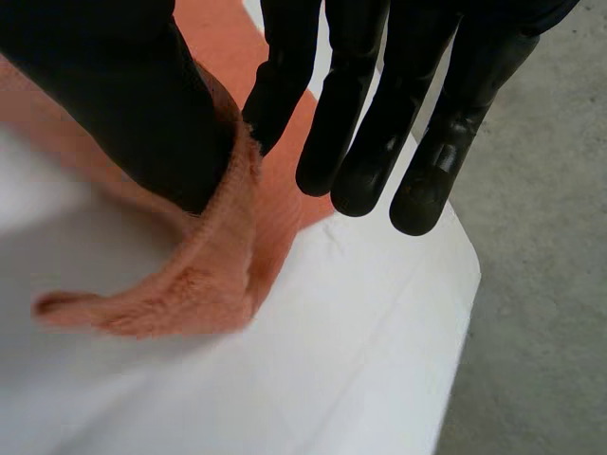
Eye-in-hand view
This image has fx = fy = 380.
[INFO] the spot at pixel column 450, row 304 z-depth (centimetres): 51.7
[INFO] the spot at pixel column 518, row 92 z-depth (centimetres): 57.2
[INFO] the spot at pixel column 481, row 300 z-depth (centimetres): 73.0
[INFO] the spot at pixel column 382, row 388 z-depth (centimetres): 34.4
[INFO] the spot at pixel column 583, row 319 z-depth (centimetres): 64.5
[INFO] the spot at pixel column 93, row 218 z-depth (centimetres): 21.3
